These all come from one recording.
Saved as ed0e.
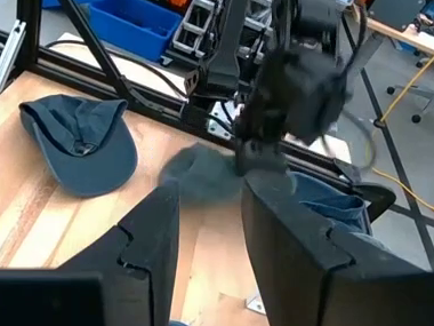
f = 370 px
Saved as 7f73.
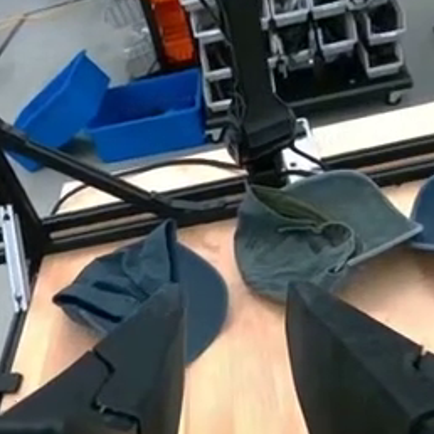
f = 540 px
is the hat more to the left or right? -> right
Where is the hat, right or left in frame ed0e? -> left
